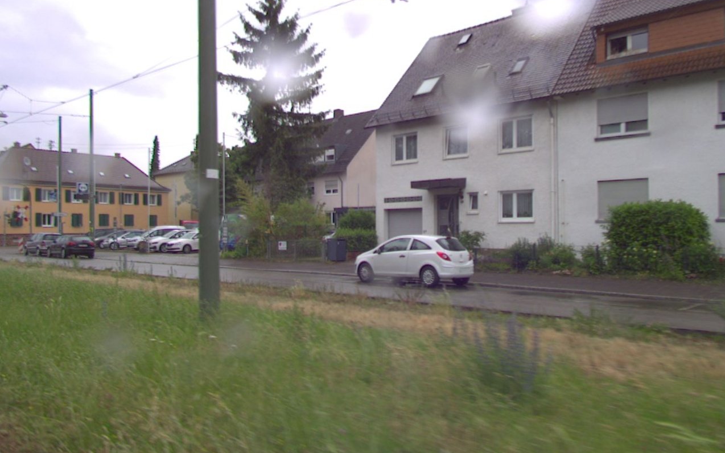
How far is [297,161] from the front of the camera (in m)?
31.0

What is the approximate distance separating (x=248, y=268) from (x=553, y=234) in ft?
44.3

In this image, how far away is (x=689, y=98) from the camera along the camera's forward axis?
18.1 m

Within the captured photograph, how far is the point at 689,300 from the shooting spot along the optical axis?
12965mm

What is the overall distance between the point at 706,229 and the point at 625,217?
2.35 m

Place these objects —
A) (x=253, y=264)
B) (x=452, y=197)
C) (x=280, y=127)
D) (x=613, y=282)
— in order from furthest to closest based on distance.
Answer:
(x=280, y=127) → (x=253, y=264) → (x=452, y=197) → (x=613, y=282)

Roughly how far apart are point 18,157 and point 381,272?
64.3 m

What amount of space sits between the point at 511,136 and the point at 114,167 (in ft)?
210

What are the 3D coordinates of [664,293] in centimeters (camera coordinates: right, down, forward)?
(748, 161, 1375)

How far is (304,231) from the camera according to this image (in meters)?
31.3

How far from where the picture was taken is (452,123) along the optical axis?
2463cm

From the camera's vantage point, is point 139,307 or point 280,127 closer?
point 139,307

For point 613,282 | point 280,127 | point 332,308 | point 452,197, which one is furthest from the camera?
point 280,127

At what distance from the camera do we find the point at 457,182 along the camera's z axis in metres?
23.7

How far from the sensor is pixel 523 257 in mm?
19489

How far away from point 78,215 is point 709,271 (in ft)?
221

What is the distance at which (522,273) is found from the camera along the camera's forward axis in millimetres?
19178

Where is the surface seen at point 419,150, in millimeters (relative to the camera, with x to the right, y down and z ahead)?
(2604, -3381, 25878)

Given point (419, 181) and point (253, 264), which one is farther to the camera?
point (253, 264)

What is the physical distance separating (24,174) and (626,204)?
65269mm

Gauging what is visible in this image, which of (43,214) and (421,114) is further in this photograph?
(43,214)

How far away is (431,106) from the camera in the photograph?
993 inches

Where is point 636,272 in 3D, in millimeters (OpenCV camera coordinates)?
(8251, 1350, 16769)
